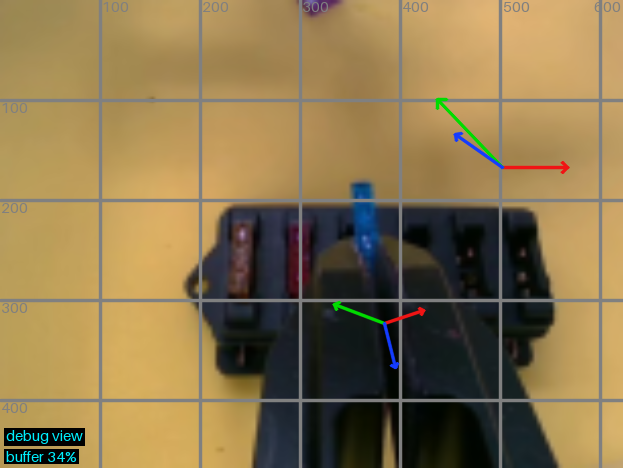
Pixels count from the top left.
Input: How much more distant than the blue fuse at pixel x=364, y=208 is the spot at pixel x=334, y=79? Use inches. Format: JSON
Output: {"result_in": 3.2}
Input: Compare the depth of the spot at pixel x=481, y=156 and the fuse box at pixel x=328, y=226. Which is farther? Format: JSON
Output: {"result": "spot at pixel x=481, y=156"}
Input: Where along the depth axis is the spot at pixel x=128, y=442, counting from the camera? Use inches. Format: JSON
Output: {"result_in": 5.3}
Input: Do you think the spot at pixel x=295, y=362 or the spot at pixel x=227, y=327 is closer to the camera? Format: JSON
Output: {"result": "spot at pixel x=295, y=362"}
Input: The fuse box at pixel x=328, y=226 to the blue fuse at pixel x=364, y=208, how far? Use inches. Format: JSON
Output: {"result_in": 1.1}
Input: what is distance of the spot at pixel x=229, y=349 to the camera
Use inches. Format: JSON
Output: {"result_in": 5.3}
